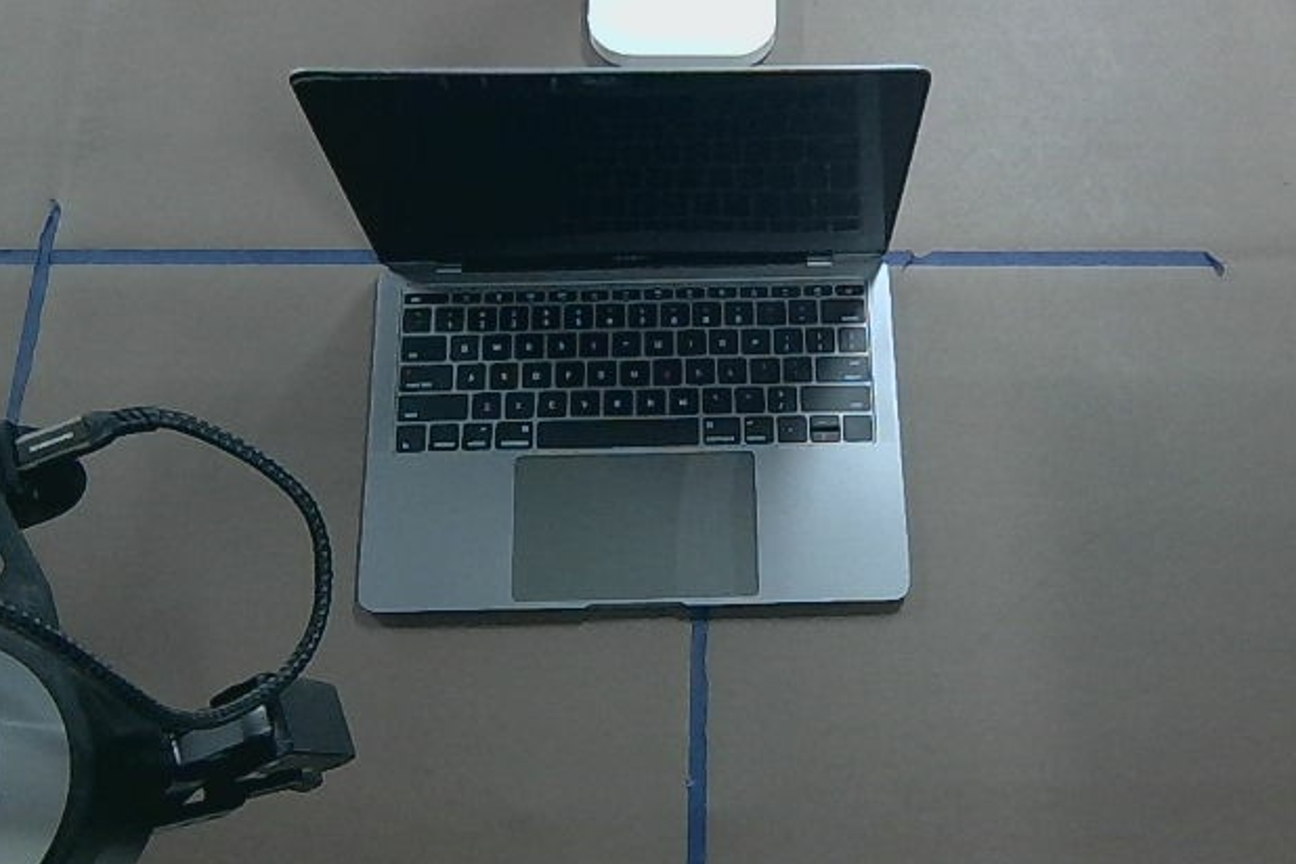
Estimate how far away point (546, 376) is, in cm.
85.7
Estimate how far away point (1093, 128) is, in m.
0.93
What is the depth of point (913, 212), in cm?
90.8
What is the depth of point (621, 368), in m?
0.86
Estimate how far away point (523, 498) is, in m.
0.83
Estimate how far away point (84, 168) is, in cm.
91.9
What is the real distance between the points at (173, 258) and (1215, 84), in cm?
66.4
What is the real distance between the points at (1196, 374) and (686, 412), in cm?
30.4
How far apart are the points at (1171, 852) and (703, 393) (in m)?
0.36
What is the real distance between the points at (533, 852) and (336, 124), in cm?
46.5
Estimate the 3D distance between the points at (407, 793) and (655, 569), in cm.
17.9
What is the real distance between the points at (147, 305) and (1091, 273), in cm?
57.3
